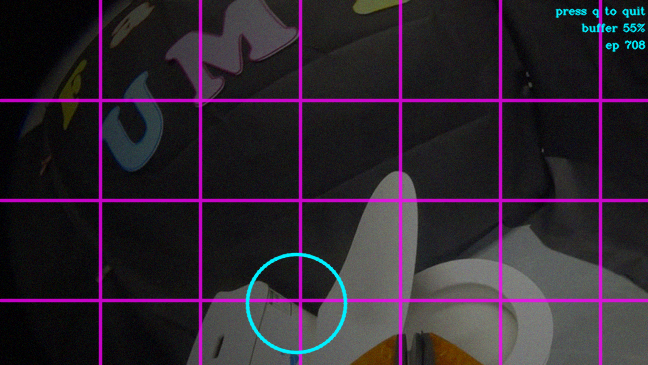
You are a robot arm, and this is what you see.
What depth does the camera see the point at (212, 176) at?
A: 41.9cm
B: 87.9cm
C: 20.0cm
B
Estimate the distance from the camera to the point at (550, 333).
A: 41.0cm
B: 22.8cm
B
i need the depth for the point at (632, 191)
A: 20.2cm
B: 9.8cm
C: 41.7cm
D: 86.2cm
C
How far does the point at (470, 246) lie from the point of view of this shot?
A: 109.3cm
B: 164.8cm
A
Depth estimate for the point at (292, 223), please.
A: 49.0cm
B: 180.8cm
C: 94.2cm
C
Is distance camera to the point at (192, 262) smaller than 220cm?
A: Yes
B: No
A
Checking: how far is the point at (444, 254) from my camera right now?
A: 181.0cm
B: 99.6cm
B
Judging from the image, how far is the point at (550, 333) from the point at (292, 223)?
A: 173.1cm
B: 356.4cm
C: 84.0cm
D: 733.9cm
C
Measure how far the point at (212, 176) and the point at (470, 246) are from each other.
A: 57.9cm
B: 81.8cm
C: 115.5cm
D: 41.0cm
C
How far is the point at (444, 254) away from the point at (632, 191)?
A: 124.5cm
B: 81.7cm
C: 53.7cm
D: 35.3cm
B
